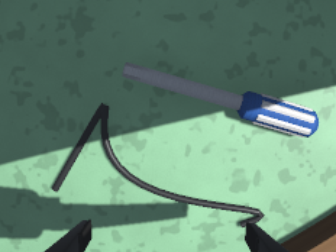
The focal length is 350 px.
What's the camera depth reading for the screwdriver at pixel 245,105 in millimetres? The camera depth at the screwdriver at pixel 245,105 is 182 mm.
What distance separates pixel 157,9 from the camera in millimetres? Pixel 157,9 has a depth from the camera of 189 mm.
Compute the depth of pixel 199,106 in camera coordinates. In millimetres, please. The z-distance from the camera to pixel 199,106 is 197 mm.
